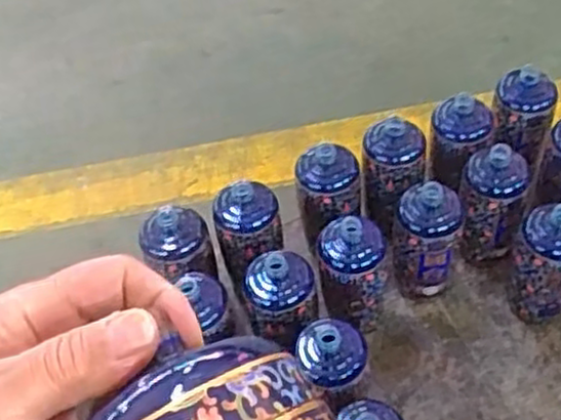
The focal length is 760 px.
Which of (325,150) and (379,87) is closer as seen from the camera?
(325,150)

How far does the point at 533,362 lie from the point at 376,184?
0.295 meters

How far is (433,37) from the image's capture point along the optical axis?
4.956 feet

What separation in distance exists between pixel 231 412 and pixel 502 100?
0.860m

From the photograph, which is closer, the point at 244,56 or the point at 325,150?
the point at 325,150

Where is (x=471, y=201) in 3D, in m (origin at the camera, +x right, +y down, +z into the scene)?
(0.234, -0.011, 0.928)

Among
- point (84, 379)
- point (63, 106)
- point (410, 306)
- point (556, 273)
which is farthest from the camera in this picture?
point (63, 106)

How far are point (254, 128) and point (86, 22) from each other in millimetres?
449

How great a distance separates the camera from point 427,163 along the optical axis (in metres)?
0.997

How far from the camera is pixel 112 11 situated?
64.06 inches

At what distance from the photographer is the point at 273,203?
939 millimetres

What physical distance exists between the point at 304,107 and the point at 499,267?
0.586 meters

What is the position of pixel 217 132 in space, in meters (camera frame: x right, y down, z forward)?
(-0.119, -0.147, 1.460)

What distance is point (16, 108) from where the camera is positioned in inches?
56.69

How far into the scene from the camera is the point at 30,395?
243mm

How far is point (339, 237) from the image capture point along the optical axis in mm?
876

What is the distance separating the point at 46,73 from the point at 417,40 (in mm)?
732

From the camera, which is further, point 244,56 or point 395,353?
point 244,56

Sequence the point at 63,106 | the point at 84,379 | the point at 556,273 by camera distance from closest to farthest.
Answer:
the point at 84,379, the point at 556,273, the point at 63,106

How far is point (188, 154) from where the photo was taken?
4.388 ft

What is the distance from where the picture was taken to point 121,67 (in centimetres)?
148.7

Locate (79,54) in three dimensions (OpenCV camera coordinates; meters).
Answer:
(-0.403, -0.312, 1.550)

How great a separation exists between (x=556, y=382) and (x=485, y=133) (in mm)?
328
